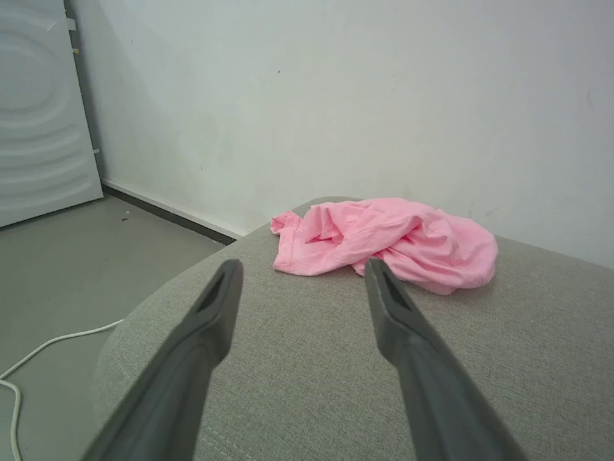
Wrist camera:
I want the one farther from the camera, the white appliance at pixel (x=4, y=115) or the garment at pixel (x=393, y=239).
Probably the white appliance.
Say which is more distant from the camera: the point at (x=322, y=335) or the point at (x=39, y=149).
The point at (x=39, y=149), it's more distant.
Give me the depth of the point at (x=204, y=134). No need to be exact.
Depth: 100 cm.
